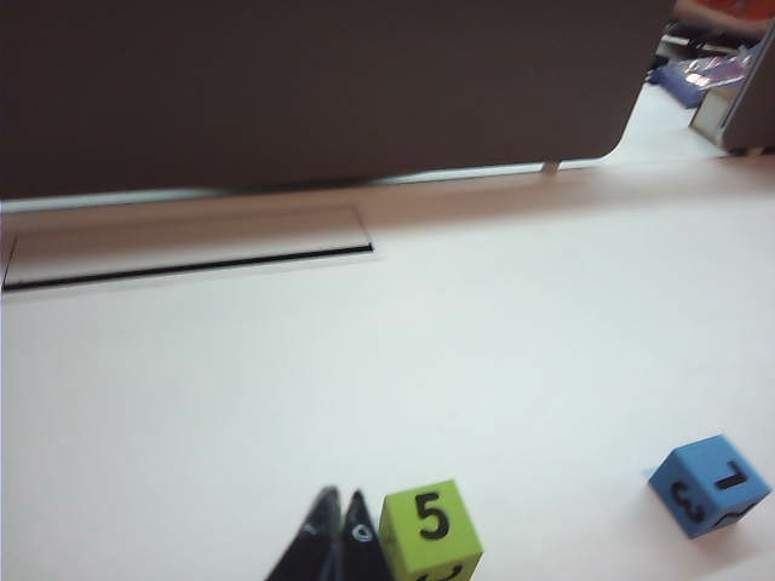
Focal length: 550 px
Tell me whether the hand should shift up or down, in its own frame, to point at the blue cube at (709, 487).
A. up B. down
B
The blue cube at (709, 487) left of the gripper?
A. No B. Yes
A
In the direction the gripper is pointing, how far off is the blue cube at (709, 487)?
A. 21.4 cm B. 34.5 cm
A
